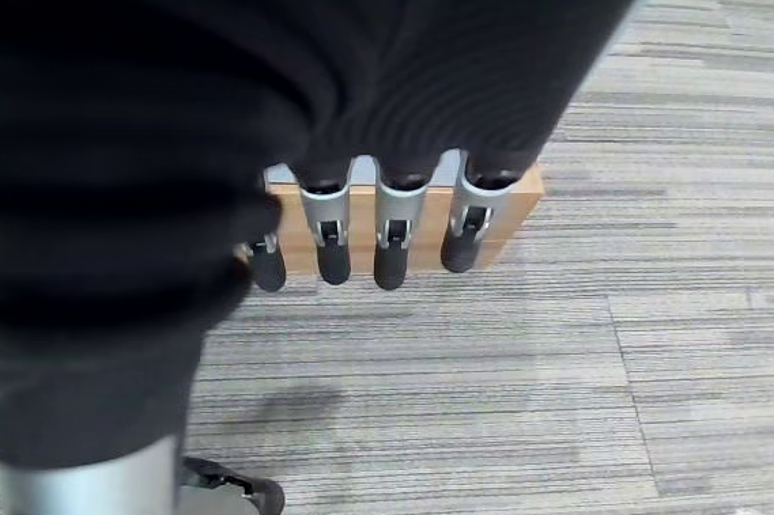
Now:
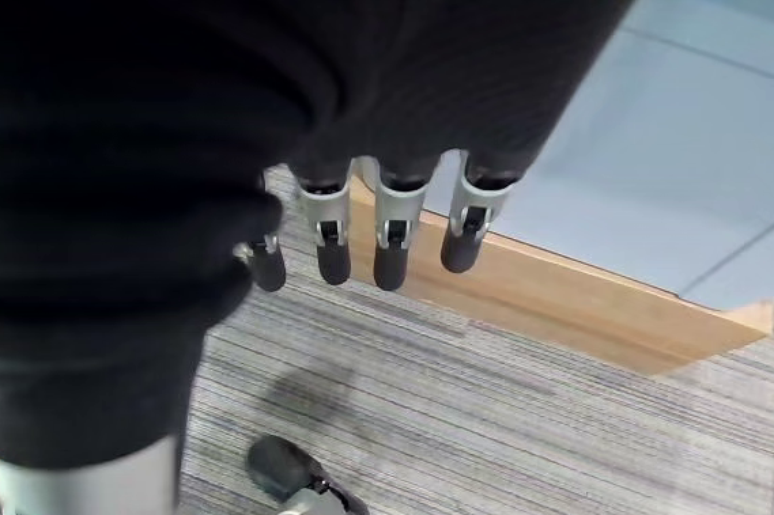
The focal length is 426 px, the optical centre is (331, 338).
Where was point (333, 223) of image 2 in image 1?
on the gripper
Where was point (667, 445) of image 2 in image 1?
[516, 321]
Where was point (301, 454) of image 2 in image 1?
[197, 461]
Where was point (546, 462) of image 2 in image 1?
[423, 376]
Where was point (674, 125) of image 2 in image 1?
hidden
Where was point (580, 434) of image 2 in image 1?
[444, 340]
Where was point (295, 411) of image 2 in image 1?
hidden
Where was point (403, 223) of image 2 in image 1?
on the gripper
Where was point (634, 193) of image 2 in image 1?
hidden
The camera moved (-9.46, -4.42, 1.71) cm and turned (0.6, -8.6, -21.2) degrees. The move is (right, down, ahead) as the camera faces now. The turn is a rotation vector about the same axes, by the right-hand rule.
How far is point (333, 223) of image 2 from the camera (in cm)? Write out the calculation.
In image 1: it moves with the camera, so can't triangulate
Depth ≈ 17.3 cm
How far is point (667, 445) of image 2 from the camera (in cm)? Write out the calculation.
In image 1: (516, 321)
Lens distortion: small
Without the rotation = (516, 321) rotated by (-0.6, 8.6, 21.2) degrees = (589, 410)
Shift in x = 589 - 667 = -78 px
Pixels from centre = 589 - 331 = 258 px
Depth = (focal length × move right - pixels from centre × move ahead) / shift = (426 × (-9.46) - 258 × 1.71) / (-78) = (-4029.96 - 441.18) / (-78) = -4471.14 / (-78) = 57.3 cm
